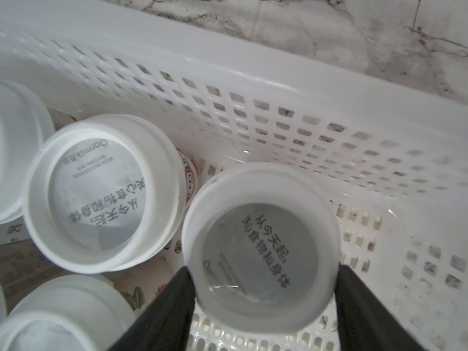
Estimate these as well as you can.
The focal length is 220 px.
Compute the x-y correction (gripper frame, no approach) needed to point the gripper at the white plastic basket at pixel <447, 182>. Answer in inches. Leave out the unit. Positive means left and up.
[-3.5, 1.1]
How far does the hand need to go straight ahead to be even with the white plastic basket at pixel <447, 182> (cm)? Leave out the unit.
2.8
